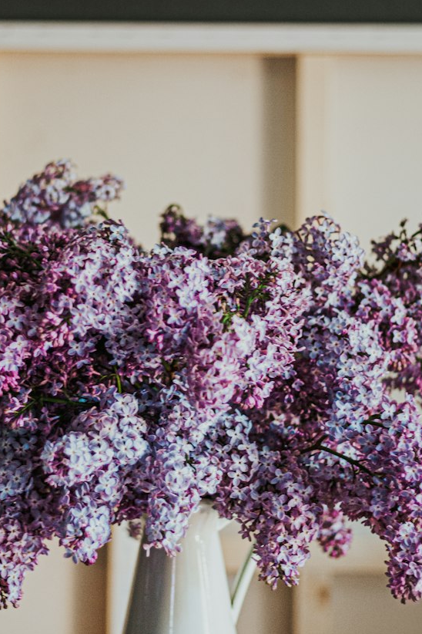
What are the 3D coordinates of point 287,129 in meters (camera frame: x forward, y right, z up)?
(1.66, 0.12, 0.29)

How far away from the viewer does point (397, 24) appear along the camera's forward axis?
1.65 metres

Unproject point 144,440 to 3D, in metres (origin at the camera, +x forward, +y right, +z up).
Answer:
(0.96, -0.06, -0.11)

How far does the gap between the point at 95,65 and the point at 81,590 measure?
2.60 ft

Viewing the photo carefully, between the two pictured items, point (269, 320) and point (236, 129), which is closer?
point (269, 320)

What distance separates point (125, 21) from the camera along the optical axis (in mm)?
1646

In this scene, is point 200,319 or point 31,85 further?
point 31,85

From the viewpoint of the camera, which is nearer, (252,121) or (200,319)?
(200,319)

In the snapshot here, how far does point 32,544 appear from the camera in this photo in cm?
99

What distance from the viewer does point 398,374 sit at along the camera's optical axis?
1.18m

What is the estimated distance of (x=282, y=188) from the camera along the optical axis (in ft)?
5.46

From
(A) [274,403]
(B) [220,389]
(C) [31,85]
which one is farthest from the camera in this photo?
(C) [31,85]

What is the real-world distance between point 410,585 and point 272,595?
2.33 feet

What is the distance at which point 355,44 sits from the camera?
162cm

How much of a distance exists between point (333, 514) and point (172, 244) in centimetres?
33

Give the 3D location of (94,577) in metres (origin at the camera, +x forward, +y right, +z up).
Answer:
(1.66, -0.18, -0.39)

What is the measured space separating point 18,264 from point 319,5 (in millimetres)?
847

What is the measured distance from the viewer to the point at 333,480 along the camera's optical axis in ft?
3.39

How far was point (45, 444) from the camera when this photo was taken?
3.14 ft

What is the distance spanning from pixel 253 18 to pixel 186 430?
883 mm

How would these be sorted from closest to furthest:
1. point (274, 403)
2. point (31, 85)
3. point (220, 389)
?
point (220, 389)
point (274, 403)
point (31, 85)

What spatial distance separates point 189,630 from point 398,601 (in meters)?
0.67

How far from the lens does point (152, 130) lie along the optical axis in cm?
165
